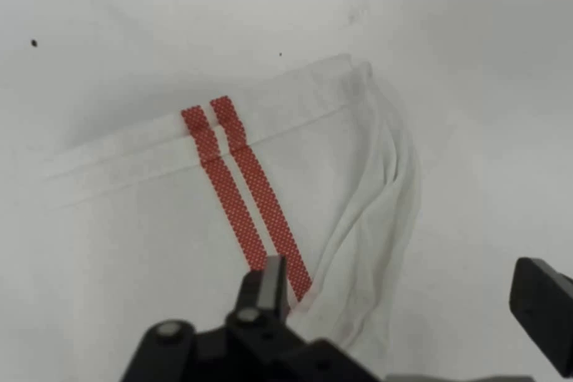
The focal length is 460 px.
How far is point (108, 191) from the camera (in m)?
0.214
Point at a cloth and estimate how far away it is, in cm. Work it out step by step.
Location: (272, 172)
Endpoints: (55, 277), (417, 204)
Apparent size = √((417 - 55)² + (277 - 204)²) = 369 px
Physical size ≈ 17.9 cm
Distance from the camera = focal length × physical size / apparent size = 460 × 17.9 / 369 = 22.3 cm
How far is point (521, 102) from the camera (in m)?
0.241
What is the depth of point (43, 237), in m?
0.211
